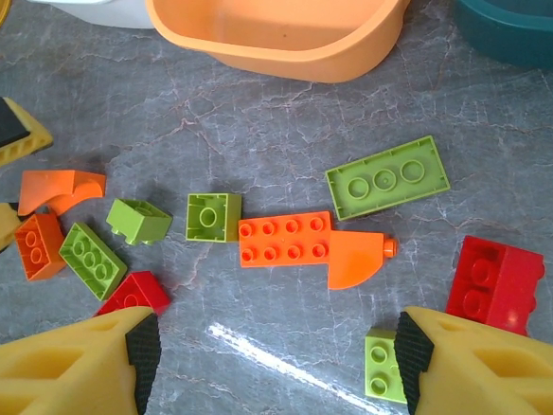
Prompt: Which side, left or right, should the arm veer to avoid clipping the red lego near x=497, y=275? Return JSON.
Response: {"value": "left"}

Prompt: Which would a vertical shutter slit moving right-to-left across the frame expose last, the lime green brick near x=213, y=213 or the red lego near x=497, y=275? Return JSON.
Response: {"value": "the lime green brick"}

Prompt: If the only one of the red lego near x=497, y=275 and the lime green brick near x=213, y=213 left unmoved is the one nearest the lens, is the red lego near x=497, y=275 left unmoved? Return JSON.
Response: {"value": "yes"}

